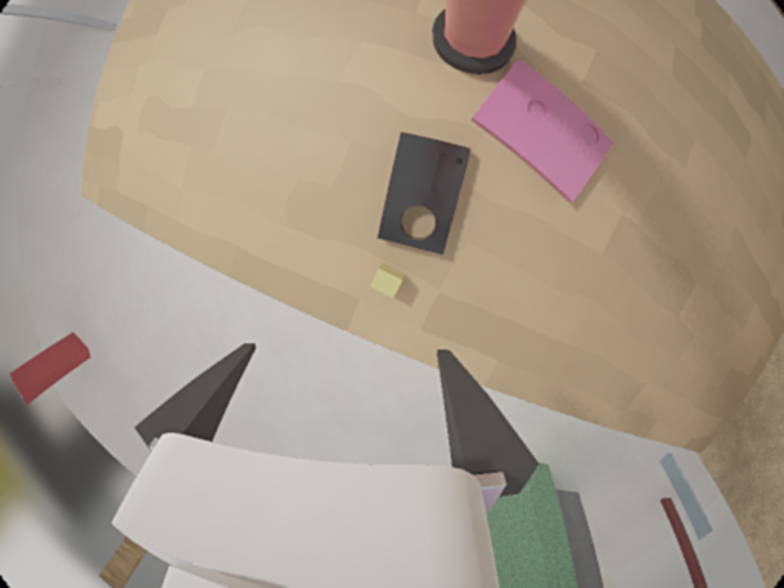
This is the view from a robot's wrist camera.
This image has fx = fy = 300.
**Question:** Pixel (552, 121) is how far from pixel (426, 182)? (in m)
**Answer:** 0.152 m

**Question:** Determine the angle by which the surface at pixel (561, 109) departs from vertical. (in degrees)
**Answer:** 90 deg

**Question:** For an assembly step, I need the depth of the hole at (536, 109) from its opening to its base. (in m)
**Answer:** 0.005 m

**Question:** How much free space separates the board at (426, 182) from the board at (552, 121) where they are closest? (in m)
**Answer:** 0.028 m

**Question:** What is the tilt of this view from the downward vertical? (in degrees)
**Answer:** 22 deg

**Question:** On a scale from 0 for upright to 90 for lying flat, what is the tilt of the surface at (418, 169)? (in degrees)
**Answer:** 90 deg

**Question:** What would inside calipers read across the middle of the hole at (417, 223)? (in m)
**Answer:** 0.036 m

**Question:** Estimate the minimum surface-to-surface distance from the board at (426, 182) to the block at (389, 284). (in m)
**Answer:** 0.029 m

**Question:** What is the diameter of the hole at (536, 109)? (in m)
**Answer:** 0.021 m

